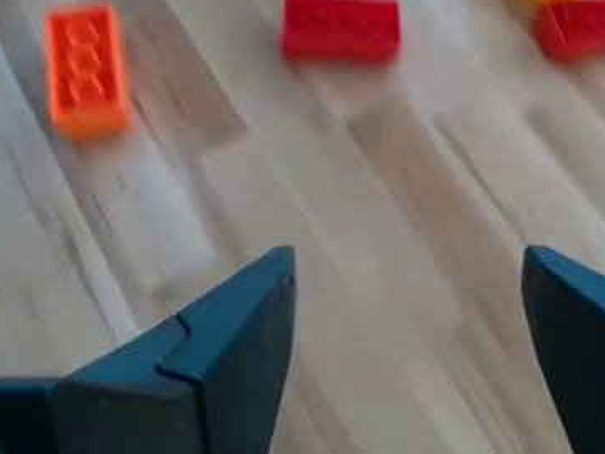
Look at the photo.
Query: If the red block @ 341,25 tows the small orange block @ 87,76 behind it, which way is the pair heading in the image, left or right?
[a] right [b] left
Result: a
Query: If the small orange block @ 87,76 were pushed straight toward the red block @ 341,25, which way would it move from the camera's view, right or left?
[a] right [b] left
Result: a
